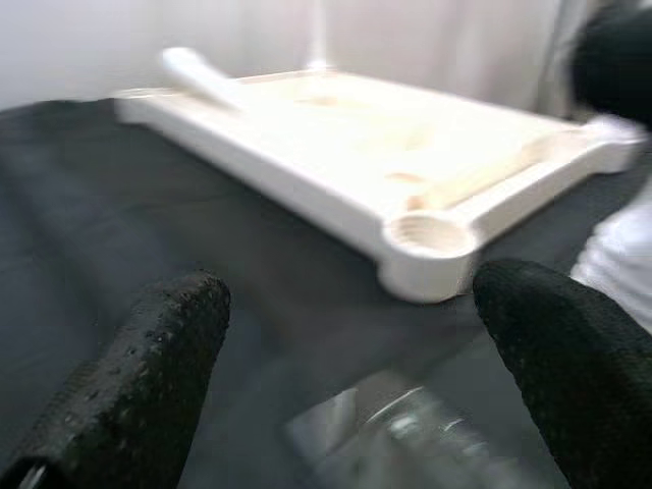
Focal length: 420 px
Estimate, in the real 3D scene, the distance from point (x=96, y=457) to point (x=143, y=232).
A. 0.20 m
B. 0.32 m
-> B. 0.32 m
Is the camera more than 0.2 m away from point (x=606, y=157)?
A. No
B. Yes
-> B. Yes
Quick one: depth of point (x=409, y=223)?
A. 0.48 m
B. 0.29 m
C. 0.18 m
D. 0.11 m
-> B. 0.29 m
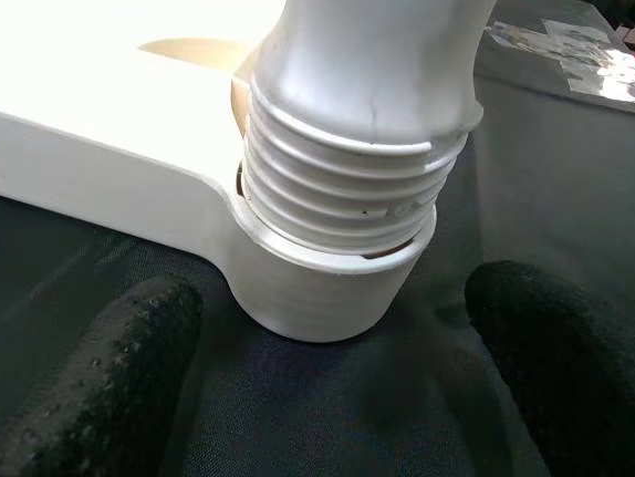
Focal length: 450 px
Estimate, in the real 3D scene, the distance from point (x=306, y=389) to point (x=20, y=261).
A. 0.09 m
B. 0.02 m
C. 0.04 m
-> A. 0.09 m
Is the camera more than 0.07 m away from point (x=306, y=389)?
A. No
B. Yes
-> B. Yes
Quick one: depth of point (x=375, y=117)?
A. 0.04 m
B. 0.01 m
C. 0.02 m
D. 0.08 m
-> D. 0.08 m
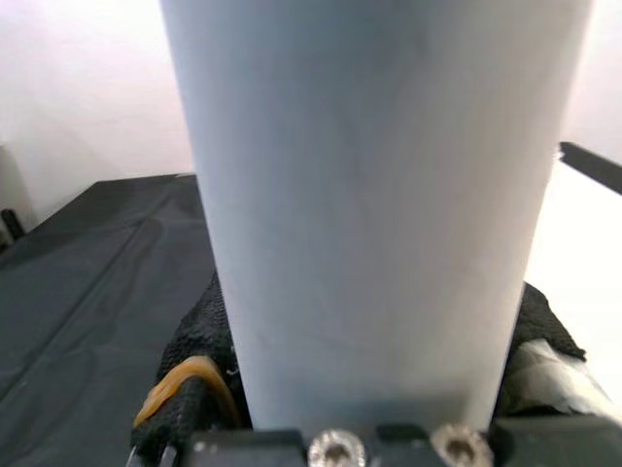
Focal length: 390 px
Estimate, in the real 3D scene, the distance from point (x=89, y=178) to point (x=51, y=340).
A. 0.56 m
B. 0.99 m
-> A. 0.56 m
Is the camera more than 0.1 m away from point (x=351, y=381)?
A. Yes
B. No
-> B. No
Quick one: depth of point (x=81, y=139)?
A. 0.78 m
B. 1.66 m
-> A. 0.78 m
